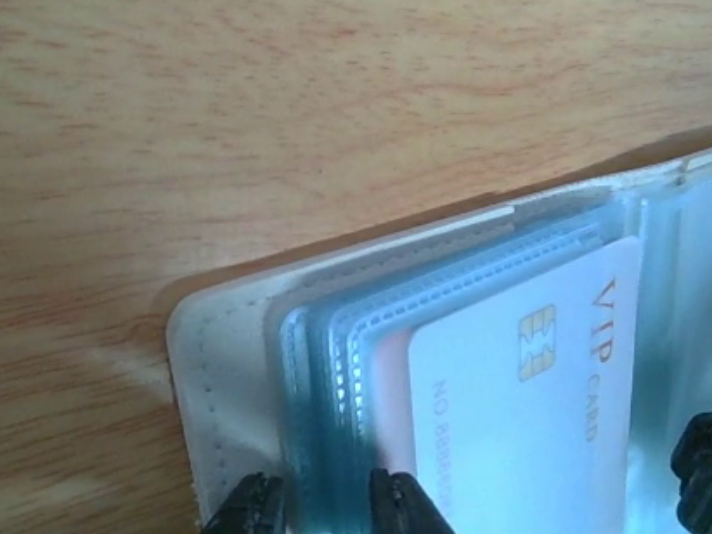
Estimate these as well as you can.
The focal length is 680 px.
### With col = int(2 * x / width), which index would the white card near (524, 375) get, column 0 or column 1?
column 1

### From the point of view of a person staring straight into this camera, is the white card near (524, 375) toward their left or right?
left

